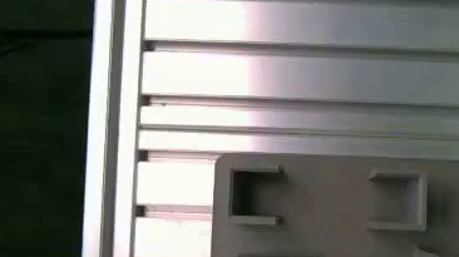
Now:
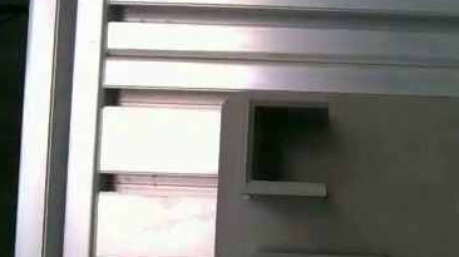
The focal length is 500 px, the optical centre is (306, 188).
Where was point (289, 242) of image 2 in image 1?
[258, 250]
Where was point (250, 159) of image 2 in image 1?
[231, 202]
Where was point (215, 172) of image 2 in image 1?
[210, 205]
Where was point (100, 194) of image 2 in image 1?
[137, 219]
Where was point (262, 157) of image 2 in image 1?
[239, 199]
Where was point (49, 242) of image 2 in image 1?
[104, 249]
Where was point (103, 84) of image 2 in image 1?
[138, 148]
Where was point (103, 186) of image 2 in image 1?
[138, 213]
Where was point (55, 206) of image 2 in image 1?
[108, 225]
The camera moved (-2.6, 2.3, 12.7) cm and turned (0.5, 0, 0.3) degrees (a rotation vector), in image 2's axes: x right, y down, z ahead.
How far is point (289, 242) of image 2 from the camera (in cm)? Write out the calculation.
In image 1: (258, 250)
Lens distortion: small
Without the rotation = (258, 250) rotated by (-0.5, 0, -0.3) degrees = (258, 255)
Shift in x = 258 − 289 = -31 px
Pixels from centre = 258 − 306 = -48 px
Depth = (focal length × move right − pixels from centre × move ahead) ÷ shift = (500 × (-2.6) − (-48) × 12.7) ÷ (-31) = (-1300 − (-609.6)) ÷ (-31) = -690.4 ÷ (-31) = 22.3 cm
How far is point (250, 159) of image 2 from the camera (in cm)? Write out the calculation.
In image 1: (231, 202)
Lens distortion: small
Without the rotation = (231, 202) rotated by (-0.5, 0, -0.3) degrees = (231, 207)
Shift in y = 207 − 159 = 48 px
Pixels from centre = 207 − 188 = 19 px
Depth = (focal length × move down − pixels from centre × move ahead) ÷ shift = (500 × 2.3 − 19 × 12.7) ÷ 48 = (1150 − 241.3) ÷ 48 = 908.7 ÷ 48 = 18.9 cm
